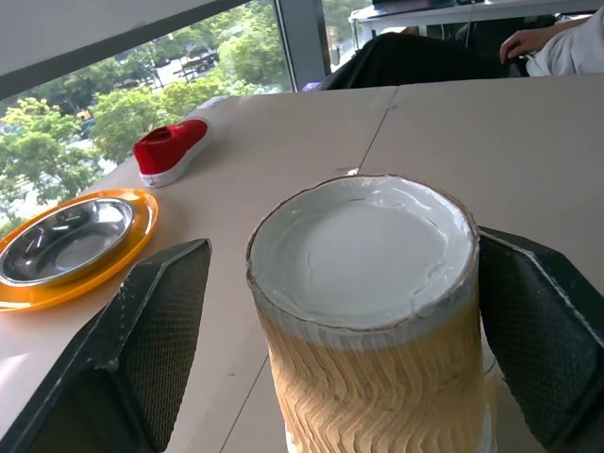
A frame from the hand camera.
Distance from camera: which is greater, pixel (554, 427) or pixel (406, 182)?
pixel (406, 182)

Tell me how far into the scene pixel (158, 430) sits, measured from the camera. Report lengths in cm. Round it.
7

What is the true 3D distance from pixel (554, 427) to pixel (537, 369), in cm? Round it.
1

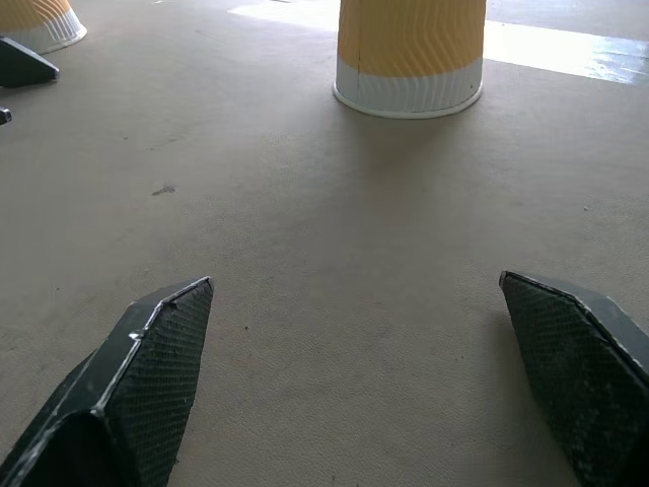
Distance from camera: which is greater, pixel (172, 426) or pixel (432, 60)?
pixel (432, 60)

Tell me how far into the scene pixel (280, 294) sits, measured from the camera. Report lengths in cm. Round it.
12

What is the true 3D distance from pixel (232, 343) to pixel (303, 445), in cm? Round it.
3

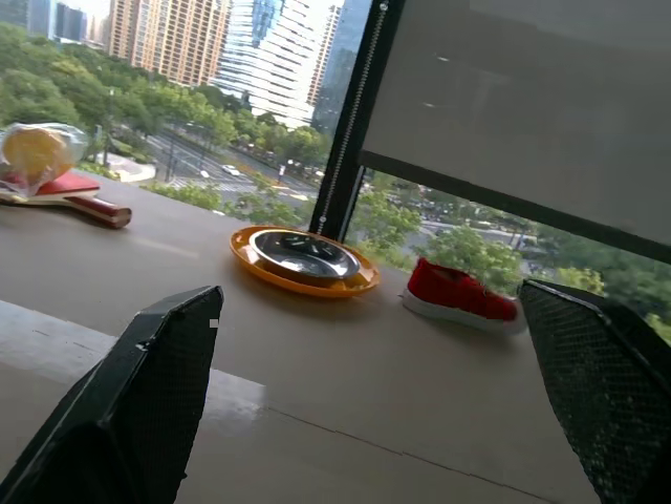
Distance from camera: which is greater, pixel (479, 307) or pixel (232, 28)?
pixel (232, 28)

Tell me how far into the scene pixel (254, 261) sits, measured from the camera. Report lengths in cm. Round it.
48

What is the true 3D distance from pixel (232, 28) to pixel (143, 335), in cm? Round it.
91

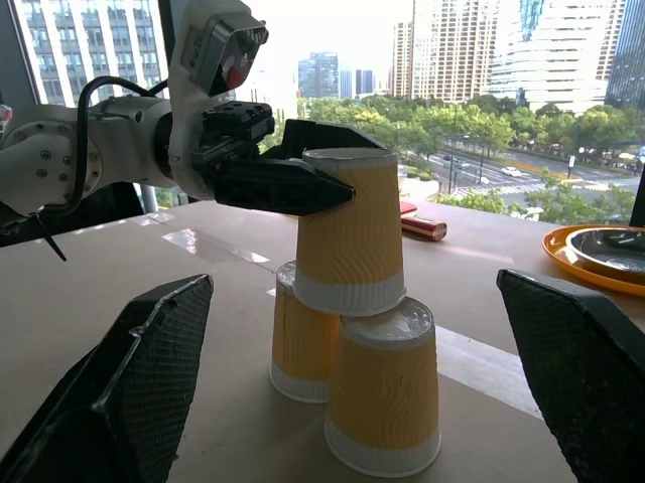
Distance from camera: which is greater, pixel (417, 334) or pixel (554, 393)?
pixel (417, 334)

Tell me how far into the scene pixel (165, 335) sits, measured from the camera. Report lengths in cm. Round it.
7

What is the true 3D distance from pixel (228, 158) to pixel (554, 393), in cm? Round it.
19

